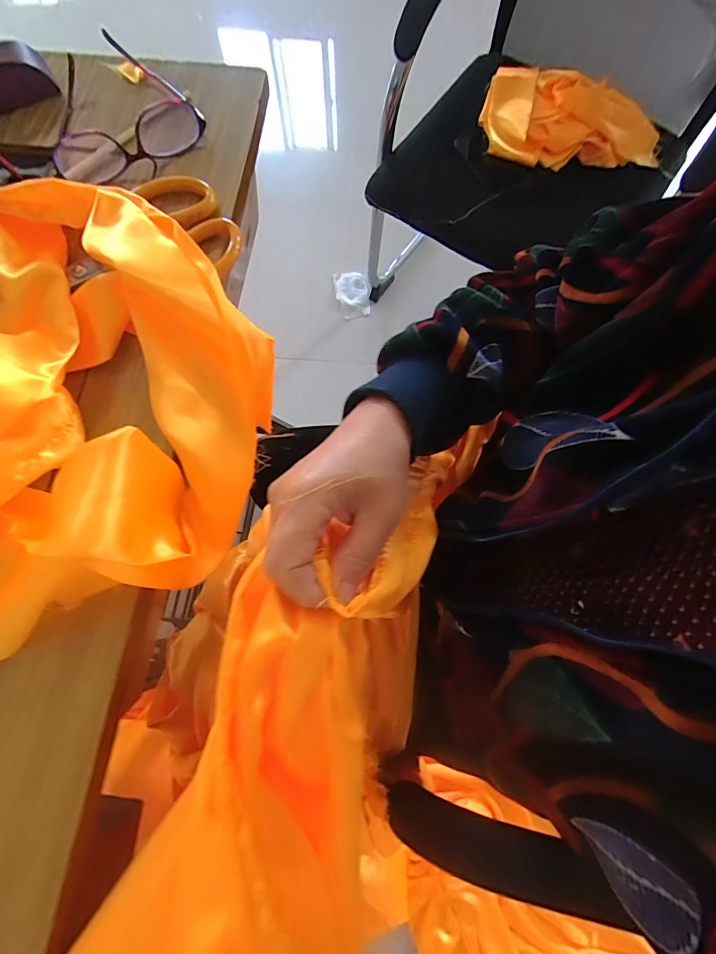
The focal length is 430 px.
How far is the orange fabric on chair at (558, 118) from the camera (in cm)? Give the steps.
Edges: (478, 119), (659, 133)
Actual span: about 34.3 cm
Apparent span = sqrt((659 - 478)^2 + (133 - 119)^2) = 182 px
Depth = focal length * actual span / apparent span = 430 * 34.3 / 182 = 81.0 cm
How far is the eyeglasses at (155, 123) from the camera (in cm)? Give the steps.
Edges: (114, 38), (59, 176)
Actual span: about 13.1 cm
Apparent span = sqrt((114 - 59)^2 + (176 - 38)^2) = 149 px
Depth = focal length * actual span / apparent span = 430 * 13.1 / 149 = 37.8 cm
